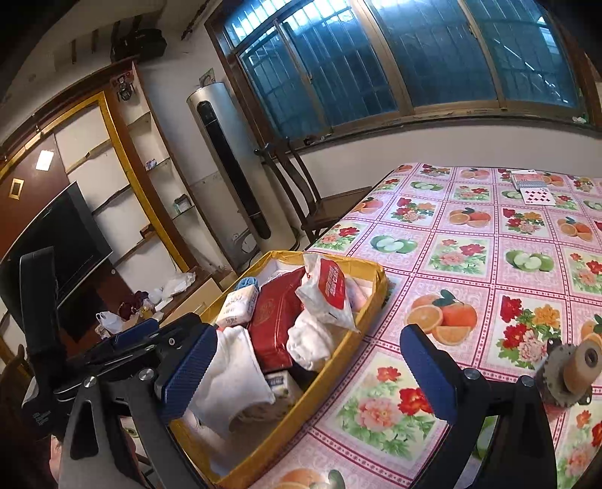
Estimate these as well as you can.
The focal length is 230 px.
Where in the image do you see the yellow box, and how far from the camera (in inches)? [373, 299], 10.2 in
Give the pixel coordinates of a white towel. [233, 370]
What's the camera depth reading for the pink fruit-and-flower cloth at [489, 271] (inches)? 9.8
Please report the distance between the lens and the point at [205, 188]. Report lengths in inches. 76.1
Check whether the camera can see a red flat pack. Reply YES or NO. YES
